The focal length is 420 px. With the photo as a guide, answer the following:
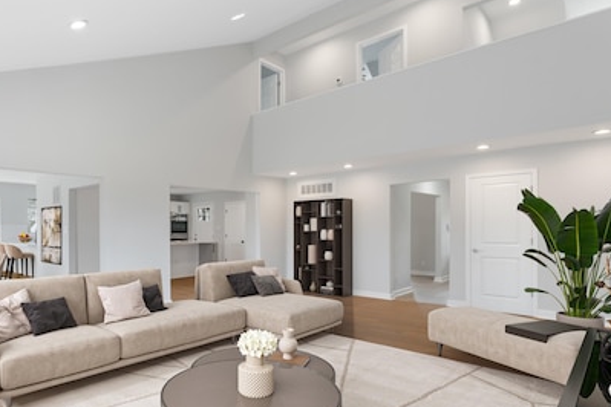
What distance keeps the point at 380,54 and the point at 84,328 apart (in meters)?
7.07

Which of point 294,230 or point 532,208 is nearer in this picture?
point 532,208

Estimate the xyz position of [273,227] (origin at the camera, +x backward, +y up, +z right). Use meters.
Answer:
(-8.58, -0.51, -0.72)

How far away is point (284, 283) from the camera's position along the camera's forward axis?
539 centimetres

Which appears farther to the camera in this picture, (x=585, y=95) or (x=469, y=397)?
(x=585, y=95)

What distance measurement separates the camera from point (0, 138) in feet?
14.7

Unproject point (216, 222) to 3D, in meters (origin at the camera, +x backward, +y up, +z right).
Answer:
(-10.28, -0.50, -2.29)

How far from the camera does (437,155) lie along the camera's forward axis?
6805 mm

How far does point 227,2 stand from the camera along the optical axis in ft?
15.5

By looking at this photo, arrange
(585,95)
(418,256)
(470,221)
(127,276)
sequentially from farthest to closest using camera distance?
(418,256), (470,221), (585,95), (127,276)

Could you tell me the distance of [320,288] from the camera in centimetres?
837

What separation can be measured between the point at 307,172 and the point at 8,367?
6.27 meters

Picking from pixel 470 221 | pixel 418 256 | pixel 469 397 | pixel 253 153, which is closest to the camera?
pixel 469 397

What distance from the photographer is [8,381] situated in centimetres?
248

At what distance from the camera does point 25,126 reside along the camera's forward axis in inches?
185

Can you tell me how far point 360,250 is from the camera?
806 centimetres

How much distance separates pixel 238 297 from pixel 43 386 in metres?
2.44

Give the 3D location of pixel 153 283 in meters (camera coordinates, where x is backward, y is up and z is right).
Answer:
(-4.15, -0.85, -1.61)

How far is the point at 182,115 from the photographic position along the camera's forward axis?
6732 mm

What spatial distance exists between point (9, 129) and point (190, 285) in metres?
5.30

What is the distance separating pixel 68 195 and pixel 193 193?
378 cm

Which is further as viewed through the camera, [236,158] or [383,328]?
[236,158]

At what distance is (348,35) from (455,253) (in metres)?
4.41
